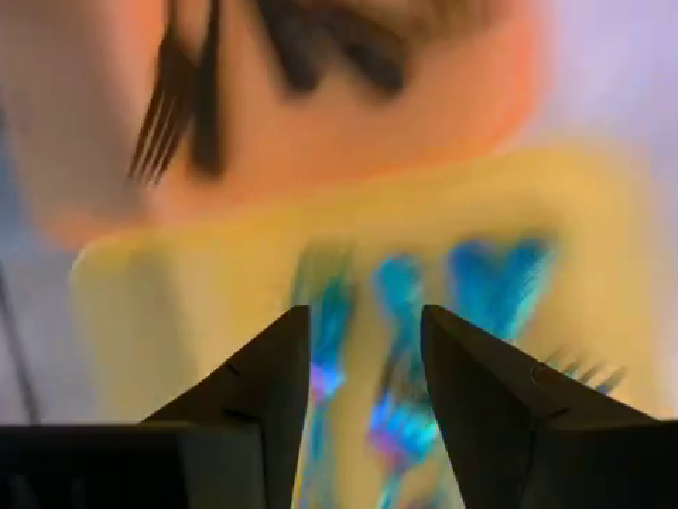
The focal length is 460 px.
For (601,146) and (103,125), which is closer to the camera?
(601,146)

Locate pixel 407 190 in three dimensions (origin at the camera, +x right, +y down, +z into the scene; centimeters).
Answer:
(2.7, -2.5, 18.1)

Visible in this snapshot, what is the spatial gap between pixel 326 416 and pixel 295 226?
0.285ft

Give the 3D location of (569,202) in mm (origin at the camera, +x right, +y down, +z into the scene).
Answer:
(80, -18, 160)

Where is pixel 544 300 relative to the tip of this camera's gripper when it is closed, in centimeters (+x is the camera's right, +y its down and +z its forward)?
(6.5, -0.1, 5.9)

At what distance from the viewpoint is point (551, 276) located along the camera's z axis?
0.545 ft

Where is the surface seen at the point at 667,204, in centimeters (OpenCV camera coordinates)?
(10.7, -1.6, 15.0)

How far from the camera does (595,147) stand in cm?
15.5

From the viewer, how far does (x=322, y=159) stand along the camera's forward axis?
0.194 metres

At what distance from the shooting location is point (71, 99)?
22.6 cm

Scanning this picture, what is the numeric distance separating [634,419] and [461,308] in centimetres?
11.7

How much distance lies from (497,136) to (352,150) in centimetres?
5.6

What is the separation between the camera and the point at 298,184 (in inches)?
7.88

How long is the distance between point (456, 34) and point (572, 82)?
0.044m

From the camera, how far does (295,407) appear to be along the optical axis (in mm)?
80

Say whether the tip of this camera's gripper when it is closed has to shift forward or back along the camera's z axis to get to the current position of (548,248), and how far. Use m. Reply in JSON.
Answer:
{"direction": "forward", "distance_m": 0.056}

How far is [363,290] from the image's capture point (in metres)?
0.195

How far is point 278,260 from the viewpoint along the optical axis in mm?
210

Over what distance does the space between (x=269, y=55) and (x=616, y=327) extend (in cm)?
17.2

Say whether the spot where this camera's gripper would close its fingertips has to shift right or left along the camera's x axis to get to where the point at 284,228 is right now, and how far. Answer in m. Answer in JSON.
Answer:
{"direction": "left", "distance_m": 0.033}

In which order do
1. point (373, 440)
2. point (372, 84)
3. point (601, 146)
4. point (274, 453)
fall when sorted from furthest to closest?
1. point (373, 440)
2. point (372, 84)
3. point (601, 146)
4. point (274, 453)

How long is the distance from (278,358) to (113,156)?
0.630ft

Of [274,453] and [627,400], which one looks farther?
[627,400]

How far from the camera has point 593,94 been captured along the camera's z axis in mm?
153

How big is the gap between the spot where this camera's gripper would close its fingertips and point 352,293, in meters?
0.087

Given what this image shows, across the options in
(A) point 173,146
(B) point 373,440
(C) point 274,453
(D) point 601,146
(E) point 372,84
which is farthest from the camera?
(A) point 173,146

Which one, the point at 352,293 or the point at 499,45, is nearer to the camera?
the point at 499,45
